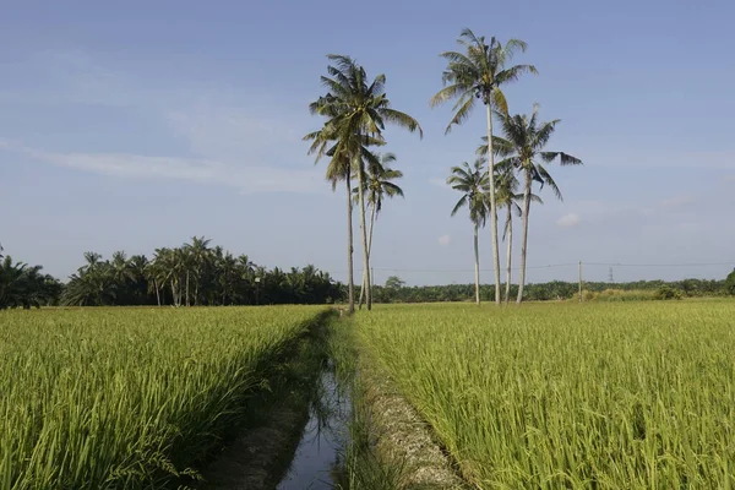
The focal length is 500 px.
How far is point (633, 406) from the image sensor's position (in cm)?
307

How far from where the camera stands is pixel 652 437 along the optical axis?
2.32m

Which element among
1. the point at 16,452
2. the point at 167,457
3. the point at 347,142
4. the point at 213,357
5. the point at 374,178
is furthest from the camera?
the point at 374,178

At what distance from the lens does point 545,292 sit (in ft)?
262

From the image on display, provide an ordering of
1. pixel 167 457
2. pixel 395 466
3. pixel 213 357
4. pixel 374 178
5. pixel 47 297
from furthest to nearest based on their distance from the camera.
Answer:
1. pixel 47 297
2. pixel 374 178
3. pixel 213 357
4. pixel 395 466
5. pixel 167 457

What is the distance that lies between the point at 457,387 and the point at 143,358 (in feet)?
11.2

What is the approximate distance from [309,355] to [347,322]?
495 inches

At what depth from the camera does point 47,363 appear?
5.15 metres

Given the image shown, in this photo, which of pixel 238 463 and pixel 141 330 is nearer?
pixel 238 463

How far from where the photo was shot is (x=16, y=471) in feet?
7.55

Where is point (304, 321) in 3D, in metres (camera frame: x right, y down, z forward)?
(-2.06, 2.50, 16.44)

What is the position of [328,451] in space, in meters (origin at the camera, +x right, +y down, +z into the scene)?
(-0.42, 2.24, 5.47)

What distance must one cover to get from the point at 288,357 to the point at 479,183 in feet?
105

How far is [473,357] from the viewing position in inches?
219

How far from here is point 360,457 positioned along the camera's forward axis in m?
4.62

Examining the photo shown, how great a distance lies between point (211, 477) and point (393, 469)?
1.54 m

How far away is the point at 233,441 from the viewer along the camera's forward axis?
16.6 ft

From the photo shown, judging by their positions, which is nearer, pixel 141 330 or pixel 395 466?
pixel 395 466

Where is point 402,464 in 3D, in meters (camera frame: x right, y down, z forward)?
(0.27, 1.68, 3.85)

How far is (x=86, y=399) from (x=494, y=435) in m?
2.60

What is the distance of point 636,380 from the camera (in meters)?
3.87

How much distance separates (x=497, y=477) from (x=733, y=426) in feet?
3.81

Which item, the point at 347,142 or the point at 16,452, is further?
the point at 347,142
